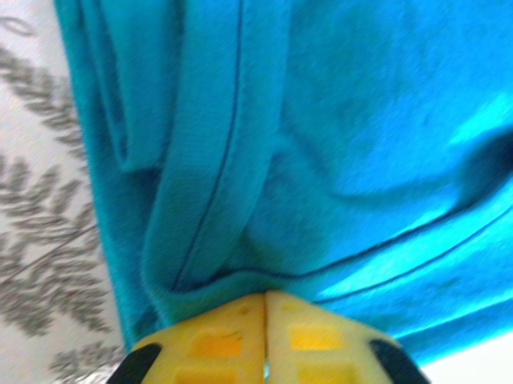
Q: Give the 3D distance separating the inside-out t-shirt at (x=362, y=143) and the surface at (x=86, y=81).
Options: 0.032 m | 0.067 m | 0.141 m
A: 0.067 m
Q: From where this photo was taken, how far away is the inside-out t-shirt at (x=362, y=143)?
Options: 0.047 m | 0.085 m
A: 0.085 m
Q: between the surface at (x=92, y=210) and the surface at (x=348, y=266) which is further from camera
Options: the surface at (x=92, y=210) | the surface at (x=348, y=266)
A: the surface at (x=348, y=266)
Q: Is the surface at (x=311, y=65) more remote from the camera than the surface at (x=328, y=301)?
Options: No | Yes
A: No
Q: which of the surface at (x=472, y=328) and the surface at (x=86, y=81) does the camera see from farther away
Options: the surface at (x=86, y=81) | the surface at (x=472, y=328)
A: the surface at (x=472, y=328)
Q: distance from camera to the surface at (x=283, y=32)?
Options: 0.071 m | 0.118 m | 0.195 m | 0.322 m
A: 0.071 m
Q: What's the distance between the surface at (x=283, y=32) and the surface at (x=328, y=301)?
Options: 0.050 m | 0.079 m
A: 0.079 m
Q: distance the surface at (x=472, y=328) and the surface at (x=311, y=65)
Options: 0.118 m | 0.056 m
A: 0.118 m
